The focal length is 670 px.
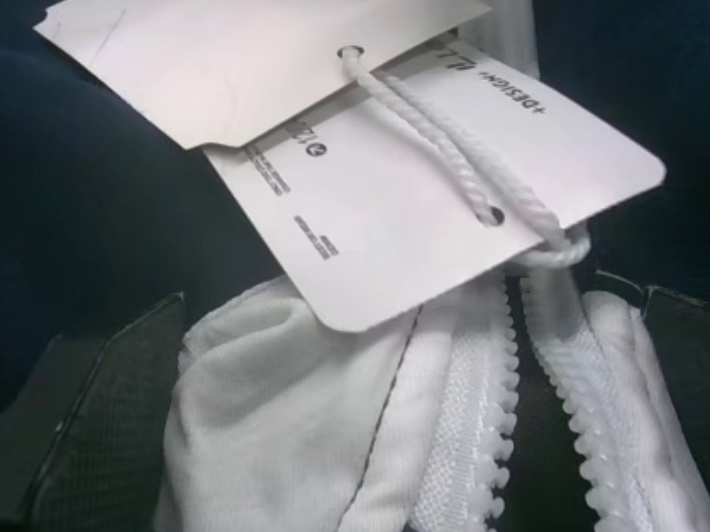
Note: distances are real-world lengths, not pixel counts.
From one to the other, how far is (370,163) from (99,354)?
0.05 m

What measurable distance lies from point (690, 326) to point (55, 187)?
9.2 cm

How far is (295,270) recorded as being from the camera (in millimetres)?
94

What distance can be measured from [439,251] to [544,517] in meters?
0.04

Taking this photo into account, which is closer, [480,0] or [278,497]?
[278,497]

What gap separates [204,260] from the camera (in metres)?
0.11

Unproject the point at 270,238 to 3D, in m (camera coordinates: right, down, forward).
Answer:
(-0.012, -0.004, 0.098)

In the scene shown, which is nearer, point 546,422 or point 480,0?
point 546,422

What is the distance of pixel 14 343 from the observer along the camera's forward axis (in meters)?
0.09

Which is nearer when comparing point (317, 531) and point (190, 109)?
point (317, 531)

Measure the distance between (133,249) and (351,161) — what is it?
3.7cm

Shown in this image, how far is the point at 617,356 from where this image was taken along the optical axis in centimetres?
9.2

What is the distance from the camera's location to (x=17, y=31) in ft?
0.40

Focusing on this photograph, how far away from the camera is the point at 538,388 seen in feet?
0.30

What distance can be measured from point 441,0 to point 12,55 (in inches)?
3.07

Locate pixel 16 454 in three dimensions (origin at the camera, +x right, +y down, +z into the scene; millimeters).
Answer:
(-31, 17, 60)

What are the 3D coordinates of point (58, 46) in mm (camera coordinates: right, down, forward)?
(-55, -40, 121)

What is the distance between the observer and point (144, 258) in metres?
0.10

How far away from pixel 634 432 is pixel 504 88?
0.06 meters

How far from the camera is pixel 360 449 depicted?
8.0 cm

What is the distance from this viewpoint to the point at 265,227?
99mm
